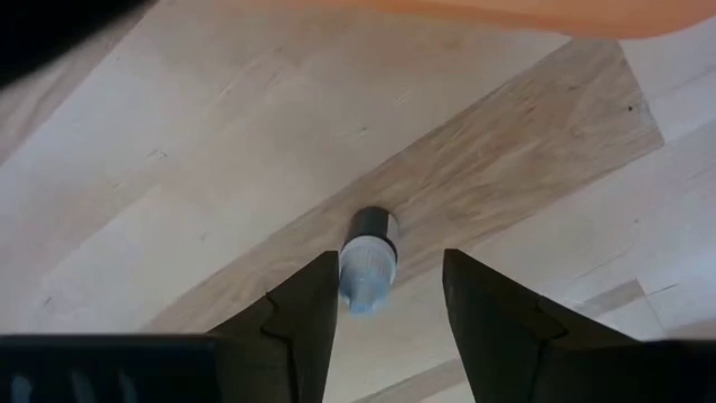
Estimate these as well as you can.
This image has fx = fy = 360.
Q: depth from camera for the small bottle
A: 4.6 in
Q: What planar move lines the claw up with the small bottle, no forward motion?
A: 0.3 in left, 0.0 in up
